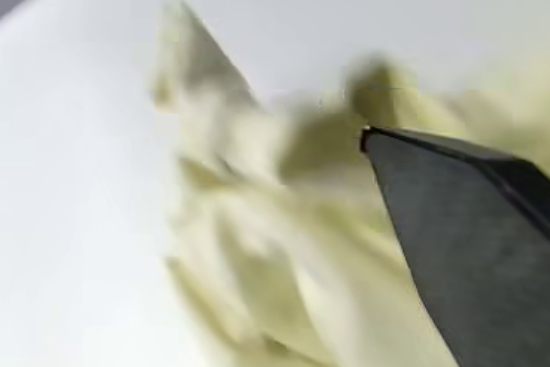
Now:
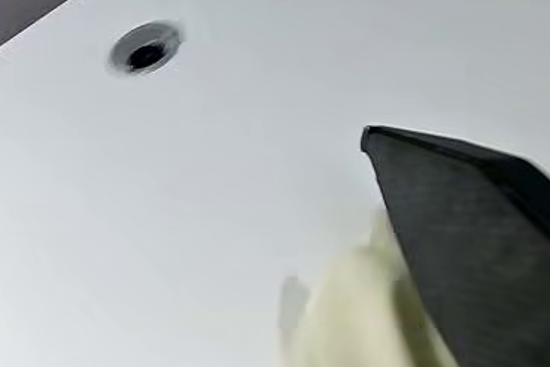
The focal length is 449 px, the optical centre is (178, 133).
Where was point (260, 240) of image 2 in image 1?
[447, 46]
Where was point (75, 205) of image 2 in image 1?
[229, 32]
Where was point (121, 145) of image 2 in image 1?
out of view
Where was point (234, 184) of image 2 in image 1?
out of view
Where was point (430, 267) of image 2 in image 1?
on the gripper
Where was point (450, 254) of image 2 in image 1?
on the gripper
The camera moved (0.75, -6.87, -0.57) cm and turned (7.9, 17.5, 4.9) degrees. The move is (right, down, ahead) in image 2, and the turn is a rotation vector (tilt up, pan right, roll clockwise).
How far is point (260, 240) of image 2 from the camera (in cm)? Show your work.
Same point in image 1: (447, 46)
Lens distortion: small
Corrected for the turn = (447, 46) rotated by (-7.9, -17.5, -4.9) degrees = (278, 101)
Shift in y = 101 - 240 = -139 px
Pixels from centre = 101 - 133 = -32 px
Depth = (focal length * move down - pixels from centre * move ahead) / shift = (449 * (-6.87) - (-32) * (-0.57)) / (-139) = (-3084.63 - 18.24) / (-139) = -3102.87 / (-139) = 22.3 cm
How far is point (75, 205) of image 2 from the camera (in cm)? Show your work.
Same point in image 1: (229, 32)
Lens distortion: small
Corrected for the turn = (229, 32) rotated by (-7.9, -17.5, -4.9) degrees = (85, 97)
Shift in y = 97 - 205 = -108 px
Pixels from centre = 97 - 133 = -36 px
Depth = (focal length * move down - pixels from centre * move ahead) / shift = (449 * (-6.87) - (-36) * (-0.57)) / (-108) = (-3084.63 - 20.52) / (-108) = -3105.15 / (-108) = 28.8 cm
